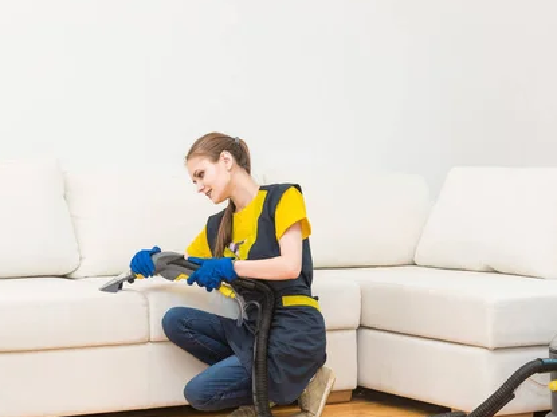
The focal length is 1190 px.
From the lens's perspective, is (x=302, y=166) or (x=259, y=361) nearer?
(x=259, y=361)

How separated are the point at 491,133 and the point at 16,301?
8.71 ft

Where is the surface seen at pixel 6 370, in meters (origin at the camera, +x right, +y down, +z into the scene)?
(-0.77, 0.46, 3.40)

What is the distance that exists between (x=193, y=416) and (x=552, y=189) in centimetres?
142

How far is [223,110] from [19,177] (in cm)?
101

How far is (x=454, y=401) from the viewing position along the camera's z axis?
11.5 feet

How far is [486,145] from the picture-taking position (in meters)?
5.33

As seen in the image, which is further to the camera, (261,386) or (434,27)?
(434,27)

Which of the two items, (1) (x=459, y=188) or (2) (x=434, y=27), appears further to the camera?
(2) (x=434, y=27)

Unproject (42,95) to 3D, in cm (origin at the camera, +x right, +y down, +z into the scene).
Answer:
(-87, -41, 442)

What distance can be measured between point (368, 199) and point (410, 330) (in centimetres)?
94

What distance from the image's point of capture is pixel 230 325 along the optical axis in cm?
358

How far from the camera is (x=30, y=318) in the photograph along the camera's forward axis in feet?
11.2

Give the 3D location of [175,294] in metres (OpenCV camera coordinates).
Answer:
(-0.31, 0.26, 3.63)

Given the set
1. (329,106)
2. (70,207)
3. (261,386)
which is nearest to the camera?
(261,386)

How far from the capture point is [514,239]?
4.01 metres

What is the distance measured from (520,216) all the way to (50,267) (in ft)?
5.22

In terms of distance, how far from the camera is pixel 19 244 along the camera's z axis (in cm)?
391

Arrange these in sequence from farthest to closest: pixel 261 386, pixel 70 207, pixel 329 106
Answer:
pixel 329 106 → pixel 70 207 → pixel 261 386

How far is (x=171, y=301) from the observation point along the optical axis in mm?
3620

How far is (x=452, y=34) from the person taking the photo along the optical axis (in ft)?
17.2

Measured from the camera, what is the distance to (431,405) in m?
3.84

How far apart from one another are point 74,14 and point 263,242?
1485mm
